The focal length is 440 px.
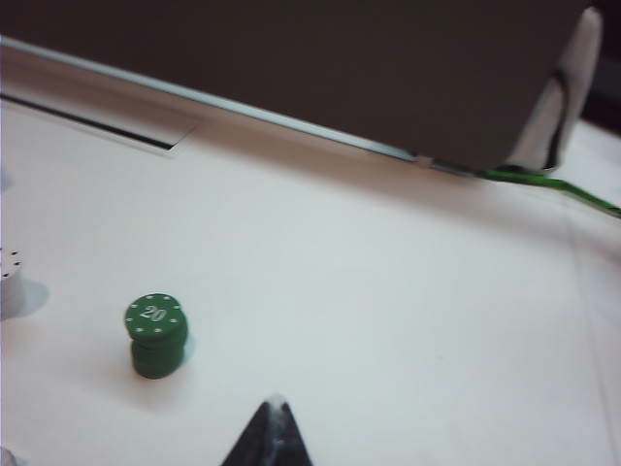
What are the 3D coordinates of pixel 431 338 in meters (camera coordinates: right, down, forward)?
(0.107, 0.099, 0.410)

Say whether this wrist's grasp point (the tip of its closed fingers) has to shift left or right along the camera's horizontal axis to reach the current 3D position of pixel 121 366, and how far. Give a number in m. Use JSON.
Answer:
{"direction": "left", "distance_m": 0.142}

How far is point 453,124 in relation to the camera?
0.579 m

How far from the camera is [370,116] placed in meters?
0.602

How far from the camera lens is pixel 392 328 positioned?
0.411 meters

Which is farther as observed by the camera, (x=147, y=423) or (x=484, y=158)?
(x=484, y=158)

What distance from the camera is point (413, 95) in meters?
0.568

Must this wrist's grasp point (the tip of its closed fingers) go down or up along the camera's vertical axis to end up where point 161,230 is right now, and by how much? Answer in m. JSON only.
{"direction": "up", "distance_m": 0.038}

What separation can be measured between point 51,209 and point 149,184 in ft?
0.336

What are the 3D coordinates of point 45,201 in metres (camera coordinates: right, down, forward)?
(-0.287, -0.032, 0.471)

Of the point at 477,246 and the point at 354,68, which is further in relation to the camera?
the point at 354,68

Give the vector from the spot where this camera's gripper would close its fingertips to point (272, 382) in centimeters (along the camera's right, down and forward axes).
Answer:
(-2.6, 8.3, 25.8)

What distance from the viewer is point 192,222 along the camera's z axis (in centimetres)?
48.0

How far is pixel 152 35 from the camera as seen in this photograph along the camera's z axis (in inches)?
24.24

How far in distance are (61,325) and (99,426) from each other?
0.099 meters

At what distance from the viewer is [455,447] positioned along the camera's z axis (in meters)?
0.337

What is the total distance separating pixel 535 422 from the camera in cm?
36.1

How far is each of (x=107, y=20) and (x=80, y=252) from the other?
1.239 ft

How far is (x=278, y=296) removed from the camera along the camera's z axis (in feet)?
1.379

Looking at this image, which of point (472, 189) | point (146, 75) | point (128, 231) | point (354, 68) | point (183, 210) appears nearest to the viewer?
point (128, 231)

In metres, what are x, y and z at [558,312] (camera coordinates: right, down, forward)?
(0.251, 0.083, 0.460)

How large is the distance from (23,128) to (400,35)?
484 millimetres

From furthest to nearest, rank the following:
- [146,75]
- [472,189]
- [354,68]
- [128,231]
[146,75] > [472,189] > [354,68] > [128,231]

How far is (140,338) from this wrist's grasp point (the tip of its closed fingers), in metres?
0.245

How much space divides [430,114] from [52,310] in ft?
1.564

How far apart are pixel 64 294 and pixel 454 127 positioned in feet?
1.590

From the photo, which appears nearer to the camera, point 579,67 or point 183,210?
point 183,210
